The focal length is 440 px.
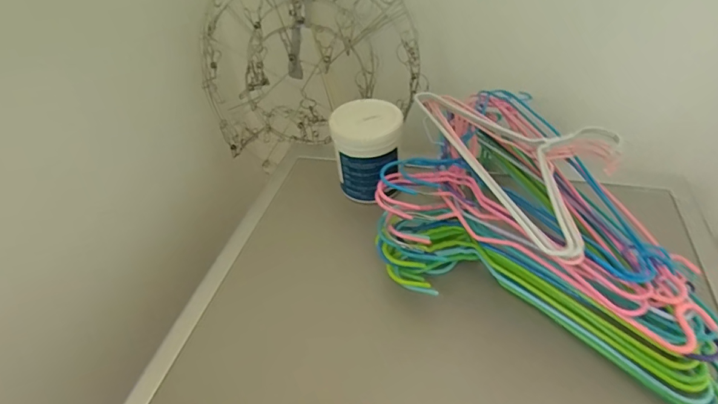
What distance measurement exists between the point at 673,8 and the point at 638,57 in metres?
0.090

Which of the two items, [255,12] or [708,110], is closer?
[255,12]

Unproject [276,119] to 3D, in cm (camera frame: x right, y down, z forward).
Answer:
(-14.2, -14.2, 76.1)

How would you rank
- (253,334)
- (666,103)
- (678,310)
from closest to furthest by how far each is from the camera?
(678,310), (253,334), (666,103)

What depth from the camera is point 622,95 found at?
2.797 feet

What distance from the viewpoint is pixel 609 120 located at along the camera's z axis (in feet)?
2.846

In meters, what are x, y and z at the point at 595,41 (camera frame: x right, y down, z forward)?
(0.446, -0.304, 0.838)

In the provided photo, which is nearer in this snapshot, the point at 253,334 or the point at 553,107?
the point at 253,334

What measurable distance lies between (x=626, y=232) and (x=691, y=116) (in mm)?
567

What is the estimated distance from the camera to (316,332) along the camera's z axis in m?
0.609

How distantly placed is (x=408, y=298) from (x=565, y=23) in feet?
2.028

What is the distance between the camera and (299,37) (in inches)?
27.33

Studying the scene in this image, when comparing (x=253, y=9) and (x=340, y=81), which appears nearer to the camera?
(x=253, y=9)

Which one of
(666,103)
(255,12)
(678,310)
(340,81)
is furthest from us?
(666,103)

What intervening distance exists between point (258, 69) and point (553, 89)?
578mm

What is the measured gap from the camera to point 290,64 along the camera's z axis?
71.4cm

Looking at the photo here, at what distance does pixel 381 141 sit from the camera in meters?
0.560

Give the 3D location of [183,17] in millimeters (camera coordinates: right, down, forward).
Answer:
(-268, -282, 676)

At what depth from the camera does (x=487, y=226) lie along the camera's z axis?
463mm

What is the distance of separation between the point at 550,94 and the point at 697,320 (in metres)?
0.621

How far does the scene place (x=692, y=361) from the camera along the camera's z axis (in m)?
0.384

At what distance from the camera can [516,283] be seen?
489 mm

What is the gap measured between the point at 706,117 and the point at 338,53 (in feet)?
2.220
